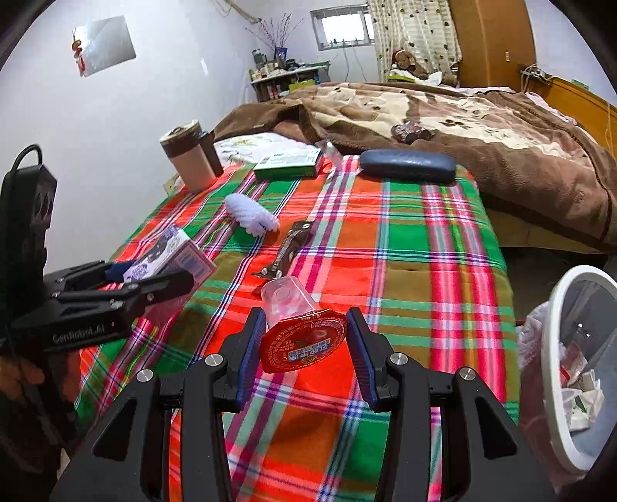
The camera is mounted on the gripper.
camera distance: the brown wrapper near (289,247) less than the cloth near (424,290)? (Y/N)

N.

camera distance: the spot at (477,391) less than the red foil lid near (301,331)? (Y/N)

Y.

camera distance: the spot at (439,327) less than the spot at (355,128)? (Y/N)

Y.

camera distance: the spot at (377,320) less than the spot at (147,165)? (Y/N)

Y.

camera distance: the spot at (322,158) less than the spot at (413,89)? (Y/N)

Y.

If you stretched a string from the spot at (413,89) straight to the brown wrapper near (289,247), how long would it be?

64.2 inches.

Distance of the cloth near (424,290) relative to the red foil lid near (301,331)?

5.1 inches.

